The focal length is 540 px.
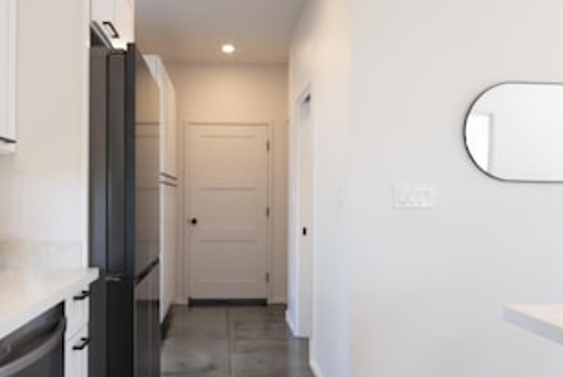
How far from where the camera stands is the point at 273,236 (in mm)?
5737

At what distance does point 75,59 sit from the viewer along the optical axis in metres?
2.03

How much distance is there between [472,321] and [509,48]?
4.41 feet

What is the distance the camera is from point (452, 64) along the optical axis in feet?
8.78

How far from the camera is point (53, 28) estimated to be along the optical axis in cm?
202

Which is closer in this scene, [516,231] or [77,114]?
[77,114]

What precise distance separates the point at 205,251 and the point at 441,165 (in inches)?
137

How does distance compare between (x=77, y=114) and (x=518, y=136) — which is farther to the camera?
(x=518, y=136)

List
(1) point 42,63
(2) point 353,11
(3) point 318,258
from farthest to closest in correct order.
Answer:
(3) point 318,258 → (2) point 353,11 → (1) point 42,63

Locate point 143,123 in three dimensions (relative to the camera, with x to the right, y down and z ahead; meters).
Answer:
(-0.58, -0.27, 2.26)

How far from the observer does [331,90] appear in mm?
3073

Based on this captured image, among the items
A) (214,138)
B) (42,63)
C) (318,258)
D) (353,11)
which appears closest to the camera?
(42,63)

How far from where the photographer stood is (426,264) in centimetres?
265

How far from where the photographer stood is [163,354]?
385 centimetres

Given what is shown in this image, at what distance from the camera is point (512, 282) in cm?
271

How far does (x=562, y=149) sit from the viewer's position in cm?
273

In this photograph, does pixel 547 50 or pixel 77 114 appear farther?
pixel 547 50

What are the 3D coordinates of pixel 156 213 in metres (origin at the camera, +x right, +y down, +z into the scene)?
(-0.64, 0.13, 2.73)

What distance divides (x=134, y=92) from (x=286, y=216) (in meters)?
3.78

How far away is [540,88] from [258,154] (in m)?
3.35

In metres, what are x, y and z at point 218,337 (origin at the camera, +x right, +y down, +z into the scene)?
(-0.51, 1.20, 4.33)

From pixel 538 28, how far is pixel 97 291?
240cm

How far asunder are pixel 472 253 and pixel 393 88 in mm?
886
